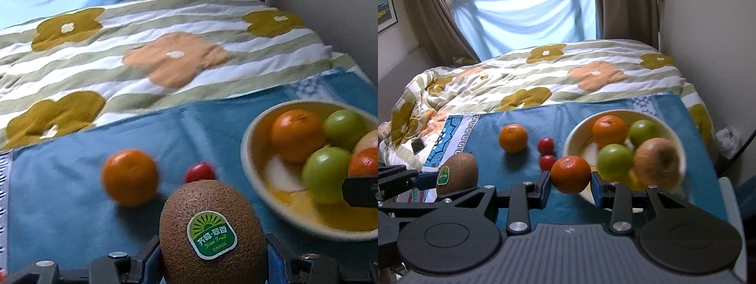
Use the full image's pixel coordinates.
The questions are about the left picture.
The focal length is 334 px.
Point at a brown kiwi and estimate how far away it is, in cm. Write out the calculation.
Pixel: (212, 251)
Edges: (162, 253), (265, 238)
Span in pixels = √((265 − 162)² + (253 − 238)²) = 104 px
Actual span ≈ 4.1 cm
Distance from the camera = focal length × actual span ÷ span in pixels = 334 × 4.1 ÷ 104 = 13.2 cm
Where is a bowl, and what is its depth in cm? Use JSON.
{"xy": [250, 165], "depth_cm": 32.0}
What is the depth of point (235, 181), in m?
0.349
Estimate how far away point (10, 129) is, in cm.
69.2
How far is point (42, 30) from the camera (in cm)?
101.9
